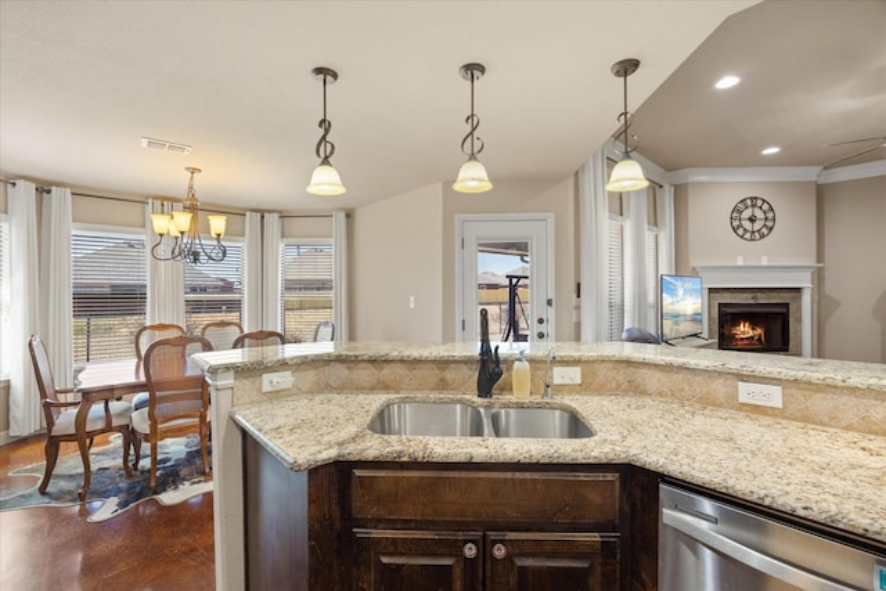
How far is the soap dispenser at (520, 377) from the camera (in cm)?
173.9
